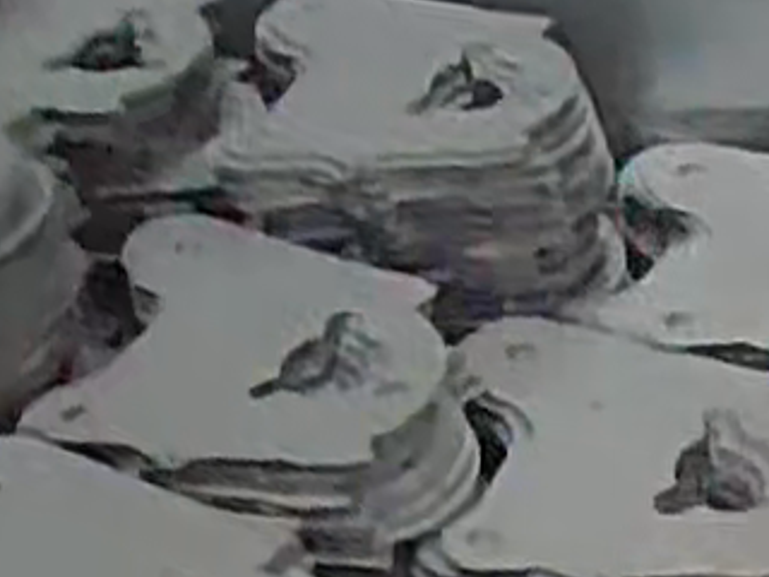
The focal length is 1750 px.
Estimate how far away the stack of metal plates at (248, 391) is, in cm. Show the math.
Opposite edges: (19, 424), (477, 480)
Real span ≈ 17.3 cm
Span in pixels = √((477 - 19)² + (480 - 424)²) = 461 px
Depth = focal length × real span / span in pixels = 1750 × 17.3 / 461 = 65.7 cm
